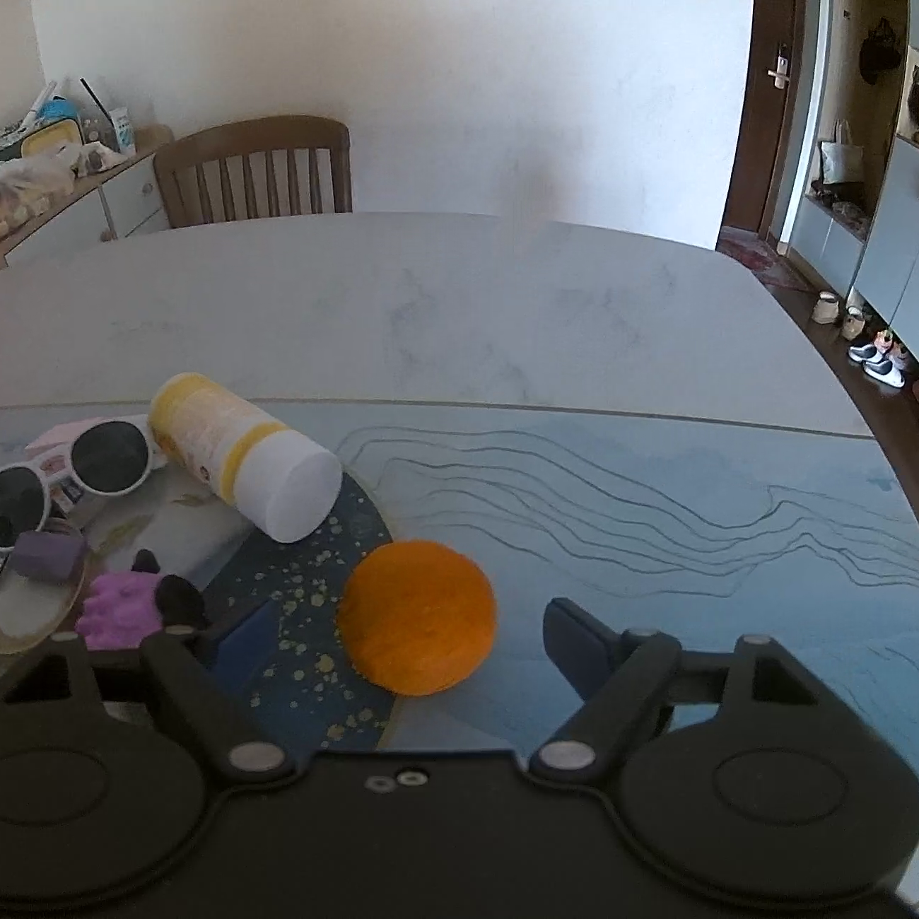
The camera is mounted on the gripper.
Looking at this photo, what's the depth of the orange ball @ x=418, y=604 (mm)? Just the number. 156
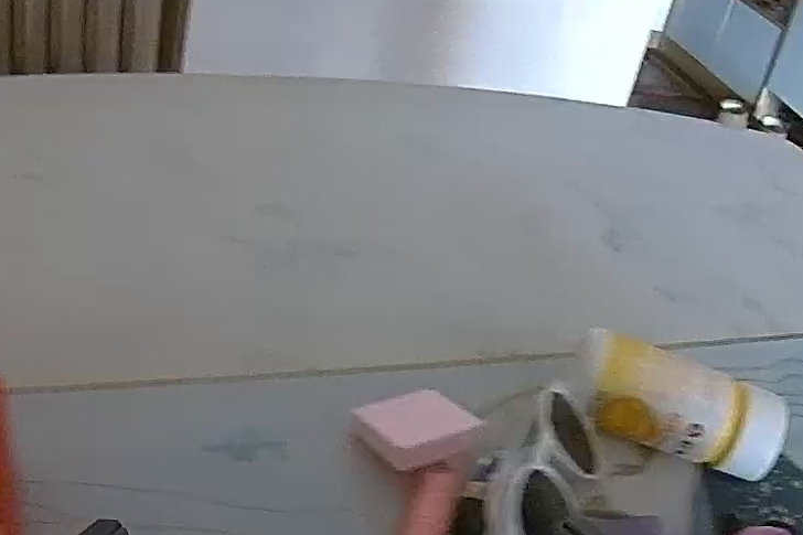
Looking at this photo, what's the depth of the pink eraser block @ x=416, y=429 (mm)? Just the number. 345
